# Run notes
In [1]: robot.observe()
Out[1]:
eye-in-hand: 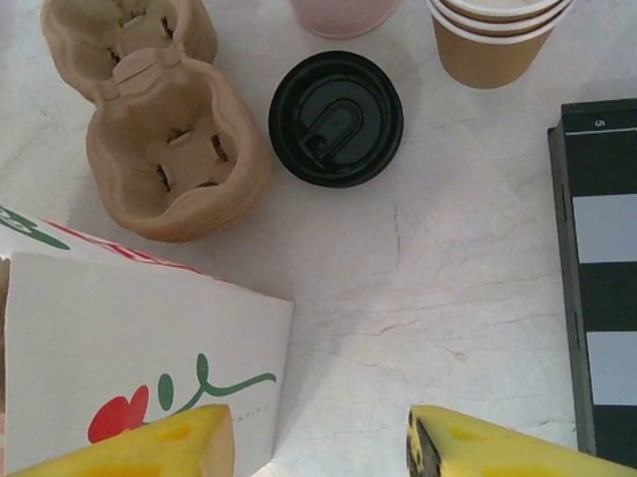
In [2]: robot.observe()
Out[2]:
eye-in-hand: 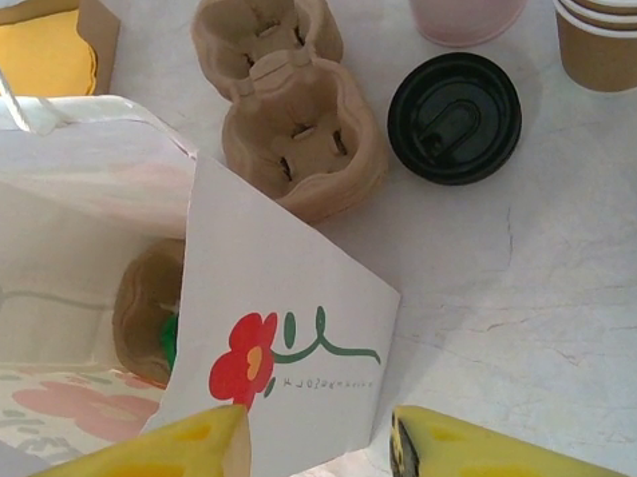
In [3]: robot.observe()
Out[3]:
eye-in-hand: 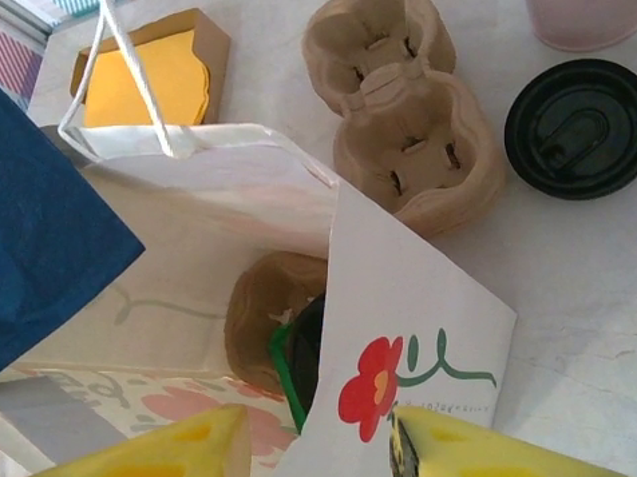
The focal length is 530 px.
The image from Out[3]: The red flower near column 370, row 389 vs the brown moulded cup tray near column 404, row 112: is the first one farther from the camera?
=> Nope
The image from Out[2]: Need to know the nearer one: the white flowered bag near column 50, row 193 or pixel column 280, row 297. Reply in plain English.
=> From the camera's viewpoint, the closer of the white flowered bag near column 50, row 193 and pixel column 280, row 297 is pixel column 280, row 297.
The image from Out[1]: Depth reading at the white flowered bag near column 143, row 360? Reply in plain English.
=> The white flowered bag near column 143, row 360 has a depth from the camera of 18.2cm.
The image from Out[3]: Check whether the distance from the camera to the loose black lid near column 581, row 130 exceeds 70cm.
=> Nope
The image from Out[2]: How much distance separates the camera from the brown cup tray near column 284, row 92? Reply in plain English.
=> By my estimate, the brown cup tray near column 284, row 92 is 37.9cm from the camera.
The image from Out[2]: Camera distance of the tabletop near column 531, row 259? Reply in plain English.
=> The camera is separated from the tabletop near column 531, row 259 by 36.3cm.
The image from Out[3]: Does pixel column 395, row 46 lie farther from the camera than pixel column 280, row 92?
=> Nope
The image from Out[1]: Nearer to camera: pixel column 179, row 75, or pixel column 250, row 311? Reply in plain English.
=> Checking pixel column 179, row 75 against pixel column 250, row 311, the one with less depth is pixel column 250, row 311.
